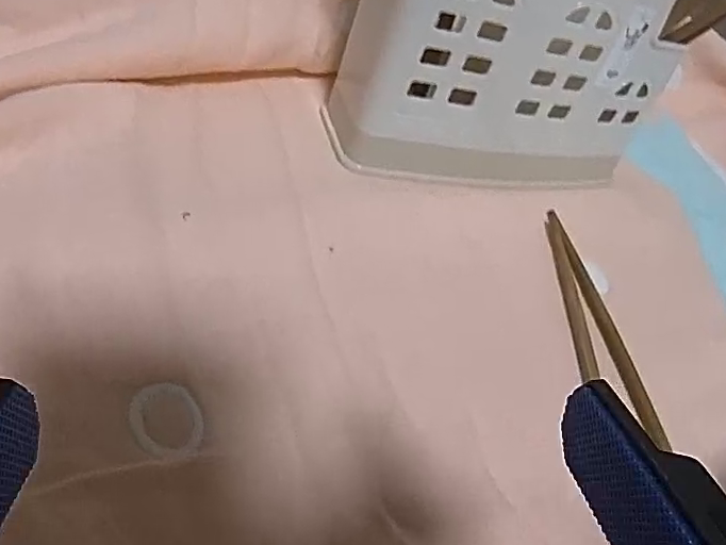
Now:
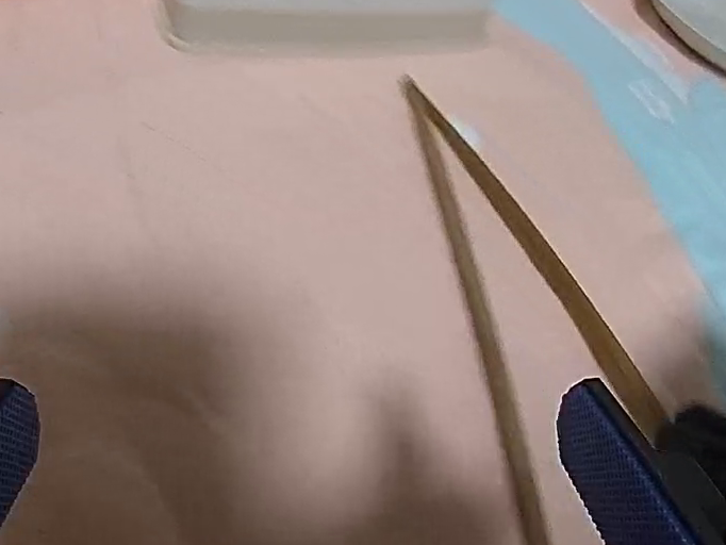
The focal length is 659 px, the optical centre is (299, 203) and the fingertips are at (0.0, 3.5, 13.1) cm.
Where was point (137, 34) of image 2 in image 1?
[313, 150]
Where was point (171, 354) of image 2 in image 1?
[353, 467]
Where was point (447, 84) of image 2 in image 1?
[581, 226]
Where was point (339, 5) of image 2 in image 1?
[499, 146]
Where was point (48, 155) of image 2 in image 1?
[241, 268]
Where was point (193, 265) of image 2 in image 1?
[375, 389]
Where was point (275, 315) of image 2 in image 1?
[436, 435]
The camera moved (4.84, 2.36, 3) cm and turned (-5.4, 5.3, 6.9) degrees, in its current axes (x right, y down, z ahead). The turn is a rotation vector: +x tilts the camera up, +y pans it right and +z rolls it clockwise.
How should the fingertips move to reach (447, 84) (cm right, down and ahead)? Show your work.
Match in image 1: (581, 226)
Lens distortion: too large to triangulate
Depth: about 33.3 cm
Right of the camera: about 7.7 cm
Down from the camera: about -6.2 cm
From the fingertips = (right, down, depth) - fingertips = (7.7, -6.2, 33.3) - (0.0, 3.5, 13.1) = (7.7, -9.7, 20.2) cm
Is that point where the fingertips would close? no
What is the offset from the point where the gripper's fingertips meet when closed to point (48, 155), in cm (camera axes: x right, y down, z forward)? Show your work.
Match in image 1: (241, 268)
Lens distortion: too large to triangulate
Depth: about 23.6 cm
Right of the camera: about -9.5 cm
Down from the camera: about -1.8 cm
From the fingertips = (right, down, depth) - fingertips = (-9.5, -1.8, 23.6) - (0.0, 3.5, 13.1) = (-9.5, -5.3, 10.5) cm
Is that point where the fingertips would close? no
